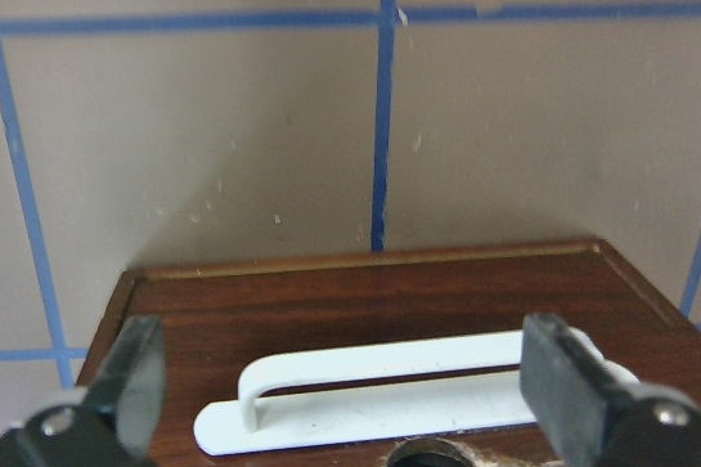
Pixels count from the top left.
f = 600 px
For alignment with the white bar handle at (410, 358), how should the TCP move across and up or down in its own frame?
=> 4.1 cm right, then 8.2 cm down
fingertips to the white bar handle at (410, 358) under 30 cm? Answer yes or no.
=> Yes
